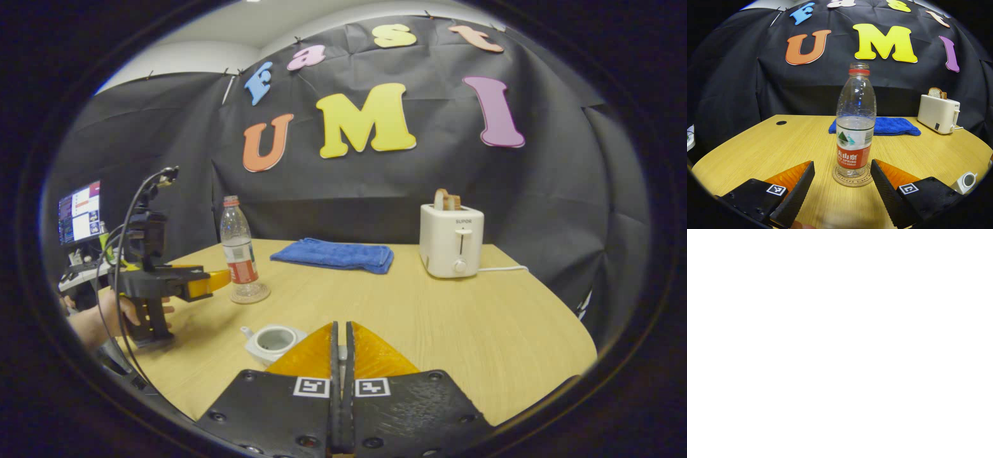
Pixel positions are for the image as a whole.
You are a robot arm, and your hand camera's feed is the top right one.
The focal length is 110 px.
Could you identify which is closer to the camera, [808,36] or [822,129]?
[822,129]

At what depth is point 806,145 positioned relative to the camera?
282 mm

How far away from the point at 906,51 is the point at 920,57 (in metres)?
0.08

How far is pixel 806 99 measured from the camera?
548 mm

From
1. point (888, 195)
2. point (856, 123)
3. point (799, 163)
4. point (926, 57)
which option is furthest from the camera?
point (926, 57)

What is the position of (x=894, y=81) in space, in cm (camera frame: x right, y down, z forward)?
(25.0, -17.6, 44.3)

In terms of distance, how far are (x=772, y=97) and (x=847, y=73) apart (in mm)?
485

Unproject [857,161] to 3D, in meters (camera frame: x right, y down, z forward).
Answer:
(0.025, 0.079, 0.148)

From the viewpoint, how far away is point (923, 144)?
25.1cm

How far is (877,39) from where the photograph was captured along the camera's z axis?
409 mm

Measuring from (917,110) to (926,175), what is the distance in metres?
0.45

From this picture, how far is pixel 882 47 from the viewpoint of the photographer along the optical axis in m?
0.41

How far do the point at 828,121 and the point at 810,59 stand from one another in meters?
0.38

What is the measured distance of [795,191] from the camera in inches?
2.75

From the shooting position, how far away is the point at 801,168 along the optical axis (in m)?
0.12

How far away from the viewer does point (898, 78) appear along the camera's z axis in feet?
1.43

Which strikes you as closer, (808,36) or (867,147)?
(867,147)
